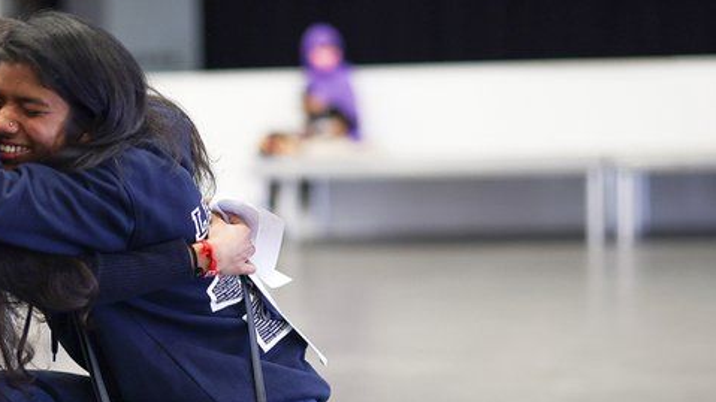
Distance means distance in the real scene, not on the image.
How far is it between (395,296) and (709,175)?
3.55 metres

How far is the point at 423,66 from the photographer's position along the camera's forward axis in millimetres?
9054

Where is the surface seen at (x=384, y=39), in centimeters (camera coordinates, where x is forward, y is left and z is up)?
(938, -17, 101)

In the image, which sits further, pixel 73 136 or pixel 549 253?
pixel 549 253

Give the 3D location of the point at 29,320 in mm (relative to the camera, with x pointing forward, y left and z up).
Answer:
(1952, 434, -158)

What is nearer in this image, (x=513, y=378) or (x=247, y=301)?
(x=247, y=301)

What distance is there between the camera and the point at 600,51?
9302mm

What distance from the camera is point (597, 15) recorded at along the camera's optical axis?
9.24 metres

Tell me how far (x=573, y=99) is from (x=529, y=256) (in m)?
1.57

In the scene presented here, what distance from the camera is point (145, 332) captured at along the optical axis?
195 centimetres

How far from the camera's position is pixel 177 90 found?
30.0 ft

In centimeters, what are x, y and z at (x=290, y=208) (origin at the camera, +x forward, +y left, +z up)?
(910, 41, -5)

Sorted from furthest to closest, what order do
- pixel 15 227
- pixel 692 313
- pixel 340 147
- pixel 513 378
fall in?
1. pixel 340 147
2. pixel 692 313
3. pixel 513 378
4. pixel 15 227

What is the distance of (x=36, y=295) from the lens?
5.87ft

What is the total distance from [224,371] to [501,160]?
6514 millimetres

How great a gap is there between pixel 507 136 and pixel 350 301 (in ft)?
10.8

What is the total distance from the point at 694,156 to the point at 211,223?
6.50m

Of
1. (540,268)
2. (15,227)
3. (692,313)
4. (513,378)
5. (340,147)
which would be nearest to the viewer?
(15,227)

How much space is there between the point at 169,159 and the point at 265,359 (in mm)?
319

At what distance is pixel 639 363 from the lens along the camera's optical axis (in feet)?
14.6

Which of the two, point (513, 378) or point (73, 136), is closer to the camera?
point (73, 136)

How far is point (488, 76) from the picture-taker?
9016 mm

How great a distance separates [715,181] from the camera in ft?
29.8
